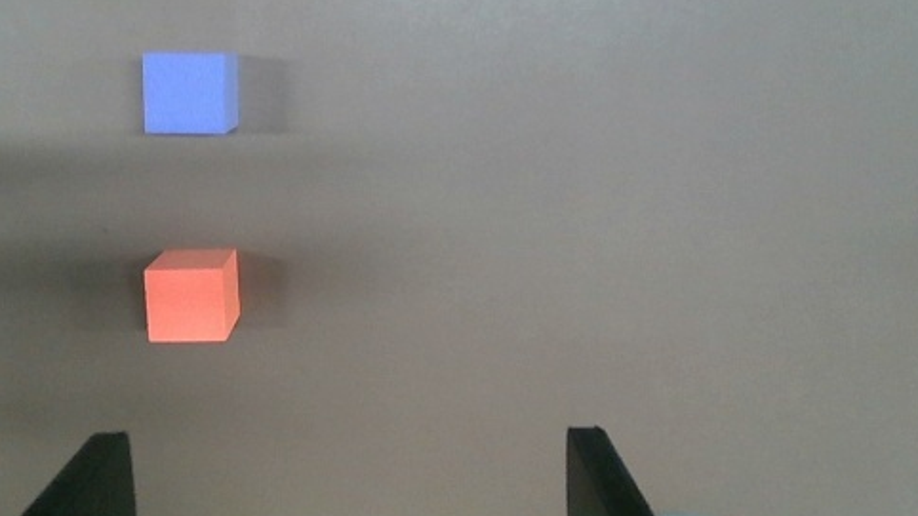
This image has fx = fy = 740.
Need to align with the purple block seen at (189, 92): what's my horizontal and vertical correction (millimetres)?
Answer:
144 to the left / 75 up
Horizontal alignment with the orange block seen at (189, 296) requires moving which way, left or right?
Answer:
left
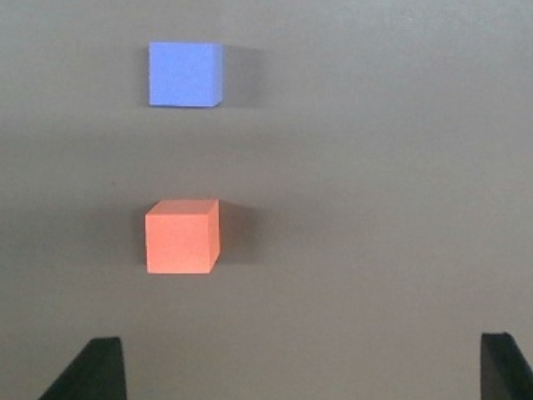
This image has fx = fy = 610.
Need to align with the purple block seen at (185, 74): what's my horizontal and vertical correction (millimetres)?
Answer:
136 to the left / 61 up
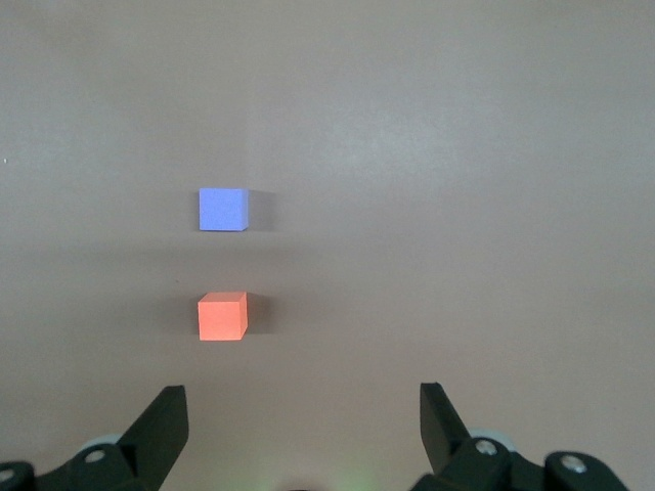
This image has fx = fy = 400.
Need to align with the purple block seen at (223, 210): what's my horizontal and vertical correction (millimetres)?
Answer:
139 to the left / 65 up
